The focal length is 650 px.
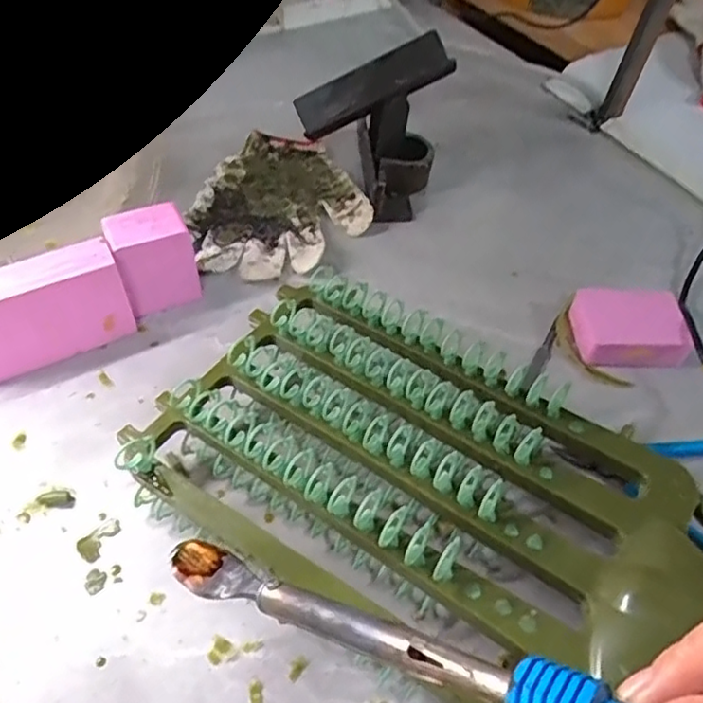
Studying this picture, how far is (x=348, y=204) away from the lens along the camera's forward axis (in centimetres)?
57.4

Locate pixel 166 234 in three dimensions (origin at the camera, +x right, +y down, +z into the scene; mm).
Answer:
(-129, -81, 449)

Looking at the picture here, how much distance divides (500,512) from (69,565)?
0.787 ft

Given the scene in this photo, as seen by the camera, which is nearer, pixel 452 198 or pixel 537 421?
pixel 537 421

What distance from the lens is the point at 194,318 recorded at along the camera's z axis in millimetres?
487

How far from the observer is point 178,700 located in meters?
0.32

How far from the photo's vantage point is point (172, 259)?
18.20 inches

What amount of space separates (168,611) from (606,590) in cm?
22.5

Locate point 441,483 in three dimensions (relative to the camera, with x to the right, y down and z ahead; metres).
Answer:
(0.049, 0.072, 0.350)

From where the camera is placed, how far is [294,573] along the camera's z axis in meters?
0.32

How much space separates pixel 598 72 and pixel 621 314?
0.42 m

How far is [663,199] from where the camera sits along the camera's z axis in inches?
24.22

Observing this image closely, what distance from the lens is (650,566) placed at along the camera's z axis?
316mm

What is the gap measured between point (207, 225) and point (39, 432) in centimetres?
22.2

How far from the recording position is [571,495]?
34.9cm

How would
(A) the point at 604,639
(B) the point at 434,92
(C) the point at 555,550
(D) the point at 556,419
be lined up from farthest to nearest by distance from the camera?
(B) the point at 434,92, (D) the point at 556,419, (C) the point at 555,550, (A) the point at 604,639

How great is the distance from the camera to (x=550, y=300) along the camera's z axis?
1.732ft

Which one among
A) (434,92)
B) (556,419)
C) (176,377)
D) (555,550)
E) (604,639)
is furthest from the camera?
(434,92)

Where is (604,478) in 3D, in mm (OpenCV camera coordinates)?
(157, 79, 401)

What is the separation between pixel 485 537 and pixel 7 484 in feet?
0.94

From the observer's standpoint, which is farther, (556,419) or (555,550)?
(556,419)

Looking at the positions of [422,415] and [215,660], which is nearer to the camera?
[215,660]

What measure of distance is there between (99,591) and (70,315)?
185 mm
